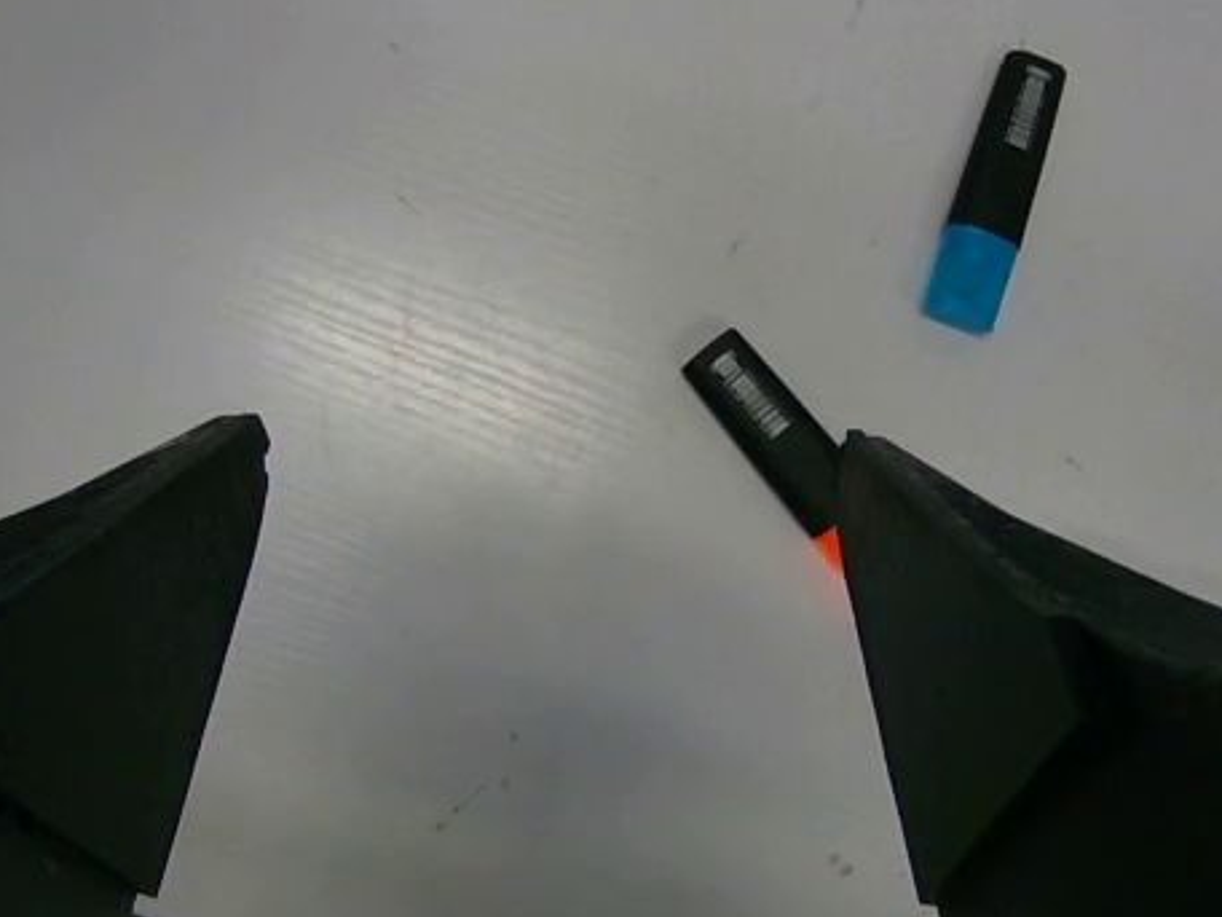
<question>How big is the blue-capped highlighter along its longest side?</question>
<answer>About 10.5 cm</answer>
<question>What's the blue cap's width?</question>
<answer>About 2.5 cm</answer>
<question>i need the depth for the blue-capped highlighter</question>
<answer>About 37.0 cm</answer>
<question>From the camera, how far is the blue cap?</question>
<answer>About 36.5 cm</answer>
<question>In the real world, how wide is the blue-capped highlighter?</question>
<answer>About 2.5 cm</answer>
